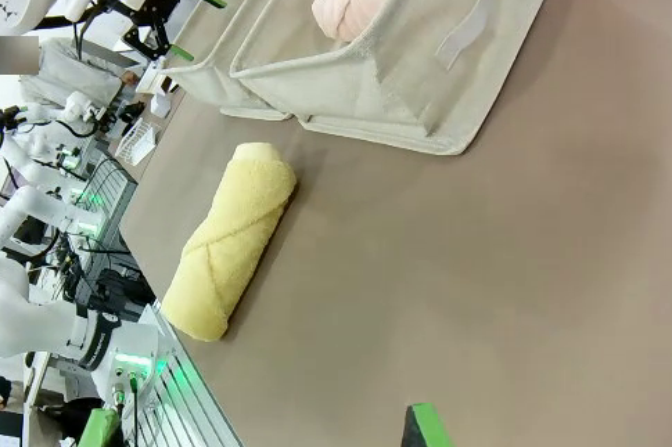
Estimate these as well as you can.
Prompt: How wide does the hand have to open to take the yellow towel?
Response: 76 millimeters

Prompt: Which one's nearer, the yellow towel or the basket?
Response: the basket

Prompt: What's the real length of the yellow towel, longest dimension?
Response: 221 millimeters

